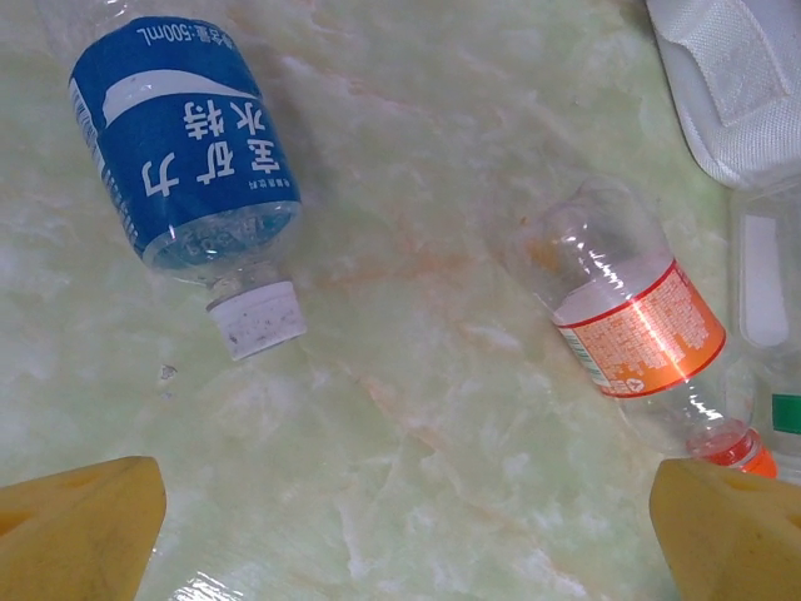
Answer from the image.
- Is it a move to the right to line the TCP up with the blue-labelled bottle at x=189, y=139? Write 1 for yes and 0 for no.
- 0
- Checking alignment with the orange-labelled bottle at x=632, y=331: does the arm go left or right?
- Right
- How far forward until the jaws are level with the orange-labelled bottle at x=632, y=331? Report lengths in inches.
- ~3.8 inches
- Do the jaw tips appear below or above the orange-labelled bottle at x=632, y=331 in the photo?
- Below
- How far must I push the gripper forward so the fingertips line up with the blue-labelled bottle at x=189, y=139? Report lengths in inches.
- ~3.5 inches
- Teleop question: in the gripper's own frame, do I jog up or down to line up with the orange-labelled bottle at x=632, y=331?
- Down
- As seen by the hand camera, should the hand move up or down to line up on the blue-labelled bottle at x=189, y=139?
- Up
